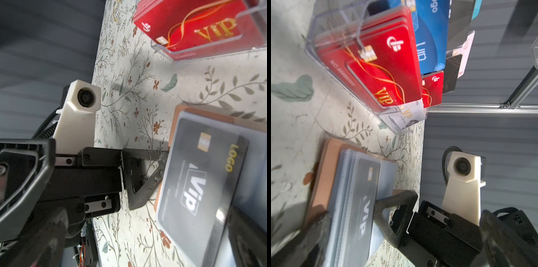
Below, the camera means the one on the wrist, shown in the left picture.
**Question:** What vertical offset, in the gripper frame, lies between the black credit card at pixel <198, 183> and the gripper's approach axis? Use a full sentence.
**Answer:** On the wrist cam picture, the black credit card at pixel <198, 183> is away from where the fingers aim, vertically, by 0.1 cm up.

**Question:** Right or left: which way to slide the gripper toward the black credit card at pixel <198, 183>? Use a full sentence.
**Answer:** To grasp the black credit card at pixel <198, 183>, the jaws have to slide right.

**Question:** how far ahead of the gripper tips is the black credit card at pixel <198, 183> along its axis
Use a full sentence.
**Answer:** Counting only the direction the gripper points, the black credit card at pixel <198, 183> is ahead of the jaw tips by 2.2 cm.

